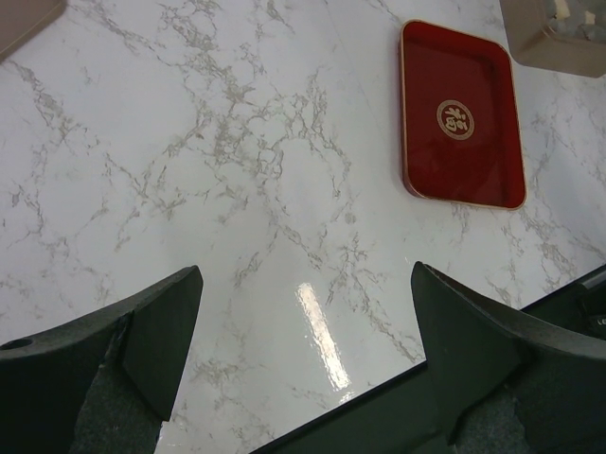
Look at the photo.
Input: In a top-bottom mirrored copy of this photo, which side shows the gold emblem, right or left?
Output: right
Input: To hold on to the gold emblem for as long as possible while panning, which way should the camera go, left or right?
Output: right
